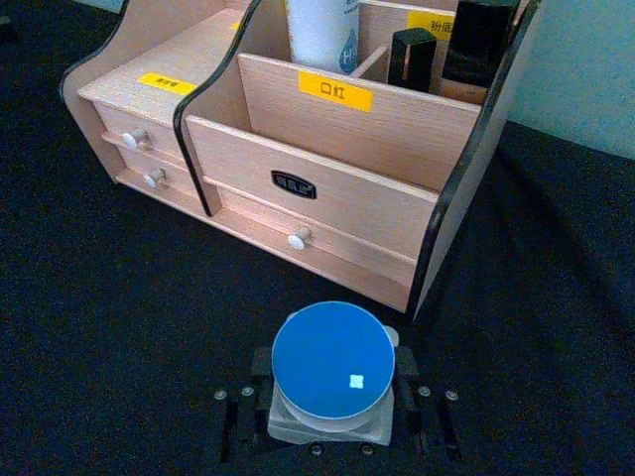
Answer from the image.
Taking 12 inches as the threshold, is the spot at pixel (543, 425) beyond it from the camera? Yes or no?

no

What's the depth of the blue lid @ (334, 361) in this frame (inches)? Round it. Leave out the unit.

6

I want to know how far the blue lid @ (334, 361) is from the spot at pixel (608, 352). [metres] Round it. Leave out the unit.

0.18

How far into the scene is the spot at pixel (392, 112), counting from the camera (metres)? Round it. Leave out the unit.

0.22

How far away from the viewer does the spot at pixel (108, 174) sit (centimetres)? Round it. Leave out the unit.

33

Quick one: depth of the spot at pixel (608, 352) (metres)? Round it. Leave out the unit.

0.22

